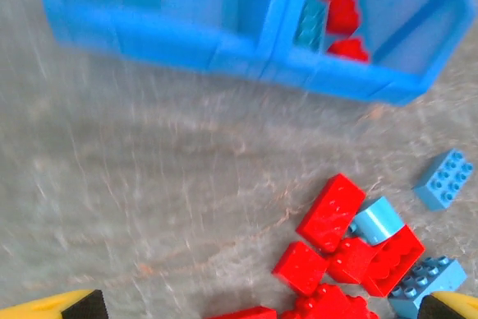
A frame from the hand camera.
In a copy of this image mirrored top-to-bottom, is the light-blue brick at [442, 274] to the right or left of the small red studded plastic brick at [301, 267]?
Answer: Right.
Would a gripper moving from the small red studded plastic brick at [301, 267] to the light-blue brick at [442, 274] need to go rightward in the frame?
Answer: Yes.
After a pan to centre the small red lego at [398, 253] that goes twice as far as needed, on which side of centre does the small red lego at [398, 253] end up, left or right?
Answer: Left.
To centre the small red lego at [398, 253] in the next shot, should the wrist yaw left or right?
Answer: Right.
